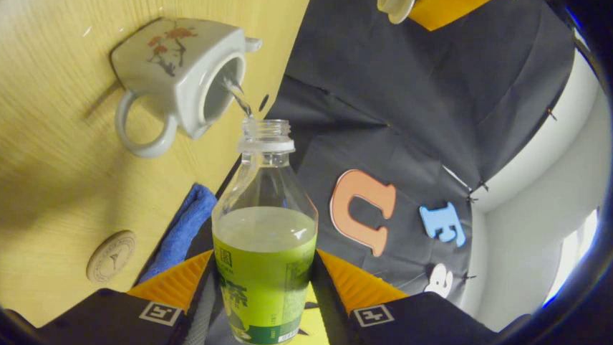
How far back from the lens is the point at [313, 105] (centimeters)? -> 94.7 cm, roughly.
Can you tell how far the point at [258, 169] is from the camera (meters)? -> Looks like 0.119 m.
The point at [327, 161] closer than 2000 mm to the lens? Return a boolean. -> true
